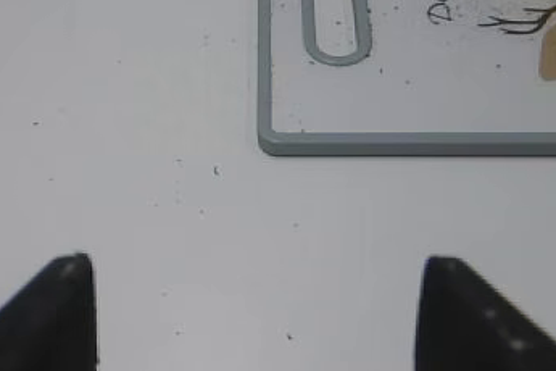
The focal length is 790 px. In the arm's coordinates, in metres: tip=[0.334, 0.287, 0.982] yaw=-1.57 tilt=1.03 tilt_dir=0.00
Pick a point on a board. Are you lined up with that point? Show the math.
Board: at (366, 121)
Spot straight below the gripper: below the picture
Error right in the picture ≈ 0.066 m
Error up in the picture ≈ 0.209 m
Picture right, in the arm's axes = (cos(yaw), sin(yaw)) = (cos(-1.57), sin(-1.57)) = (0.001, -1.000)
Picture up, in the arm's axes = (-sin(yaw), cos(yaw)) = (1.000, 0.001)
Move = error right * picture right + error up * picture up = 0.066 * (0.001, -1.000) + 0.209 * (1.000, 0.001) = (0.209, -0.066) m
Target = tip + move = (0.334, 0.287) + (0.209, -0.066) = (0.543, 0.221) m
Distance to move = sqrt(0.209^2 + (-0.066)^2) = 0.219 m
Lined up (within 0.02 m)? 0.219 >= 0.02, so no
